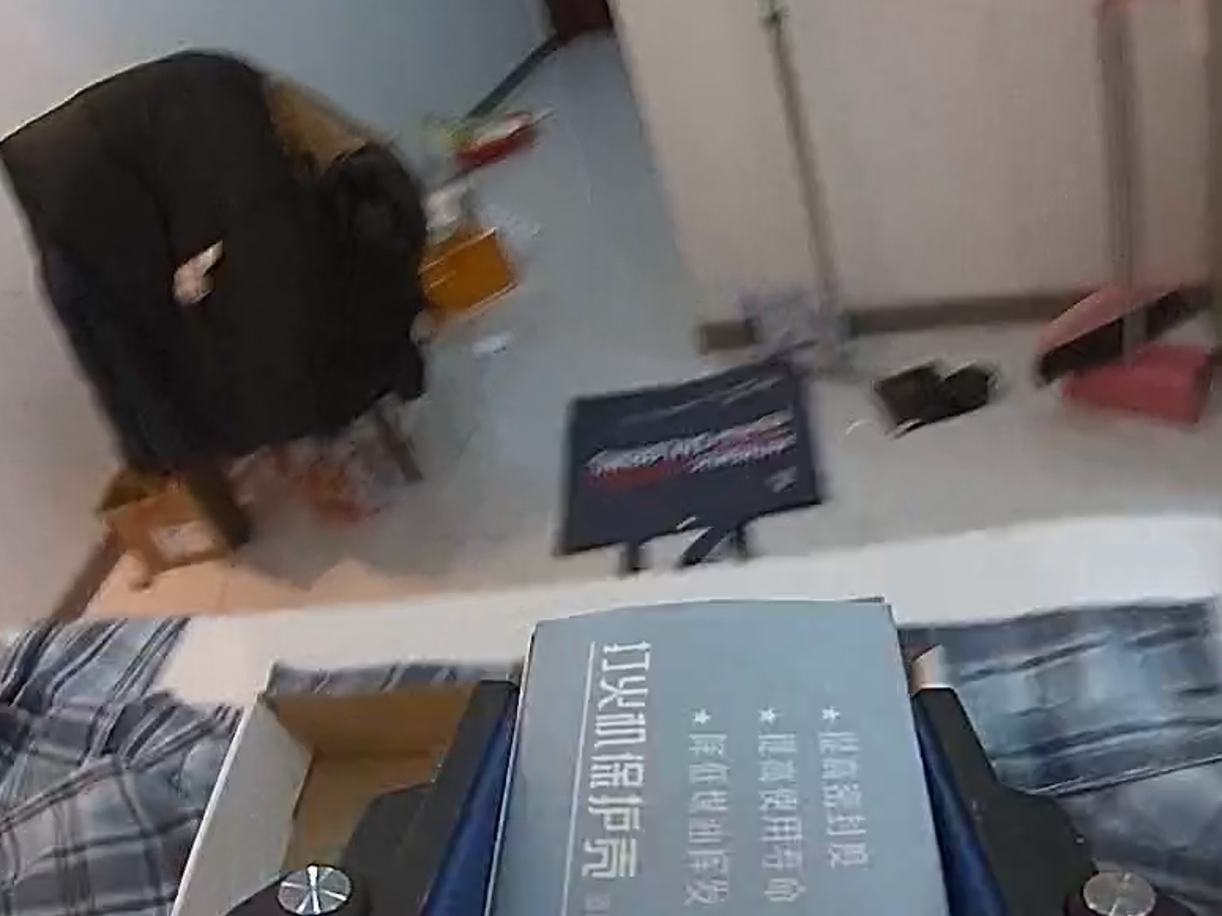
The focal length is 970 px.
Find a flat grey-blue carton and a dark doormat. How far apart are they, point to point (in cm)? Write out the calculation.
Flat grey-blue carton: at (726, 860), depth ≈ 8.9 cm
Dark doormat: at (694, 465), depth ≈ 158.3 cm
Difference across the image ≈ 3.4 cm
Depth difference = 158.3 - 8.9 = 149.4 cm
Distance = √(difference across the image² + depth difference²) = √(3.4² + 149.4²) = 149.4 cm
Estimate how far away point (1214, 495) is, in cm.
125.8
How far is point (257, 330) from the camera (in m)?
1.30
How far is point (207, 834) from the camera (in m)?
0.27
